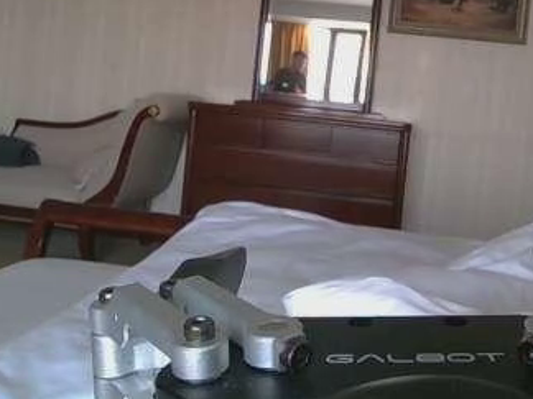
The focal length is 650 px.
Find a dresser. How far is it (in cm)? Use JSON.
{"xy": [336, 165], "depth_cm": 323.4}
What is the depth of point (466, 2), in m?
3.626
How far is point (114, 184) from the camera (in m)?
3.037
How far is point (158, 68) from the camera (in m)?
3.734
